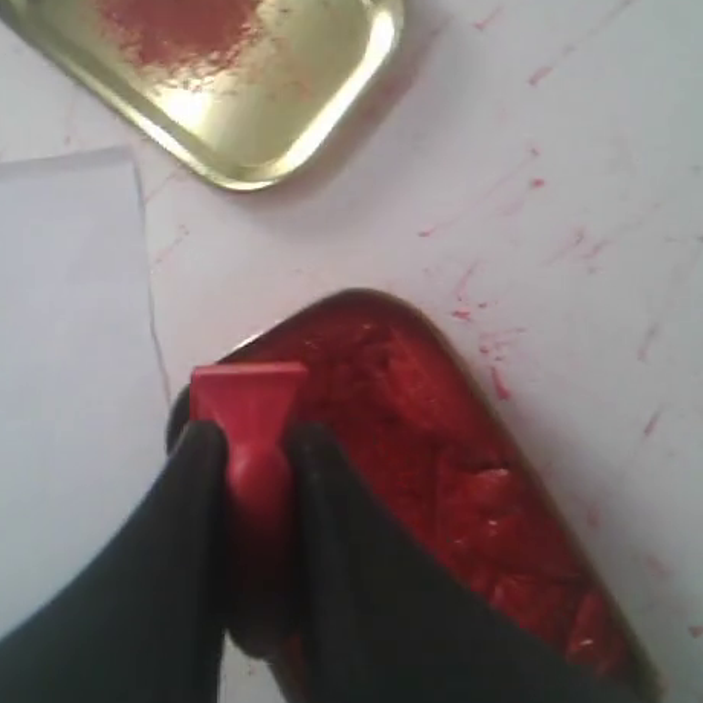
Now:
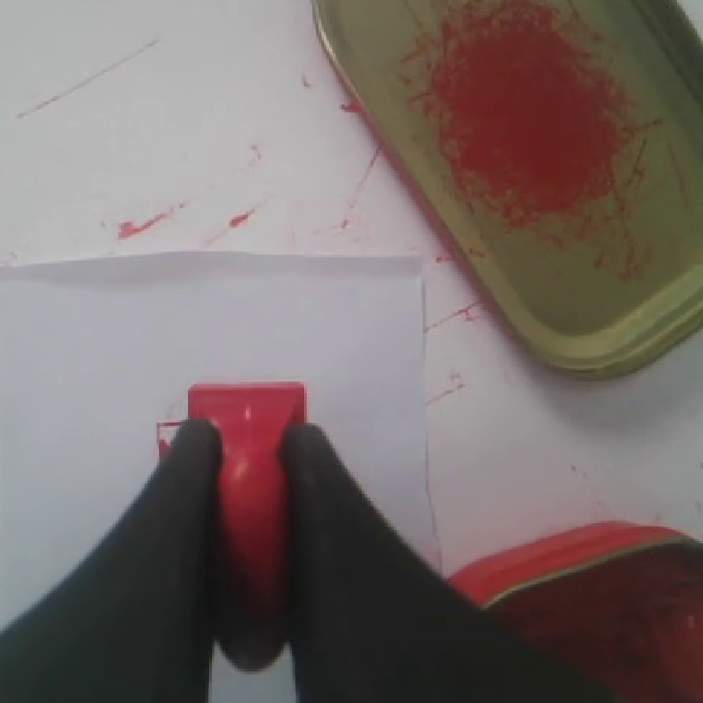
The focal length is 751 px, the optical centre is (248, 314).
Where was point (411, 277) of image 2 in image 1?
[121, 163]
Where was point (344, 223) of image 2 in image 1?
[67, 141]
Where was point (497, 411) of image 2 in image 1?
[220, 244]
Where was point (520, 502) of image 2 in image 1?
[255, 311]
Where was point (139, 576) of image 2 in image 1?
on the gripper
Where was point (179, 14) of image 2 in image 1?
out of view
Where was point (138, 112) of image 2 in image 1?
out of view
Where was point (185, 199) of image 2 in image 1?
out of view
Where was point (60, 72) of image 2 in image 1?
out of view
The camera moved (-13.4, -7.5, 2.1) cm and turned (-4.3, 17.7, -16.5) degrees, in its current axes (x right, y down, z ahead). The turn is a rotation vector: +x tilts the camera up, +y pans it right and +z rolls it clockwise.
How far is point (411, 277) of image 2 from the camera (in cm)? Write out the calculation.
Match in image 1: (121, 163)
Lens distortion: small
Corrected for the turn = (121, 163) rotated by (4.3, -17.7, 16.5) degrees = (-76, 16)
Shift in x = -76 - 411 = -487 px
Pixels from centre = -76 - 248 = -324 px
Depth = (focal length · move right - pixels from centre · move ahead) / shift = (751 · (-13.4) - (-324) · 2.1) / (-487) = (-10063.4 - (-680.4)) / (-487) = -9383 / (-487) = 19.3 cm
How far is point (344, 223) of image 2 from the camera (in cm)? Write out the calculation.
Match in image 1: (67, 141)
Lens distortion: small
Corrected for the turn = (67, 141) rotated by (4.3, -17.7, 16.5) degrees = (-134, -33)
Shift in x = -134 - 344 = -478 px
Pixels from centre = -134 - 248 = -382 px
Depth = (focal length · move right - pixels from centre · move ahead) / shift = (751 · (-13.4) - (-382) · 2.1) / (-478) = (-10063.4 - (-802.2)) / (-478) = -9261.2 / (-478) = 19.4 cm
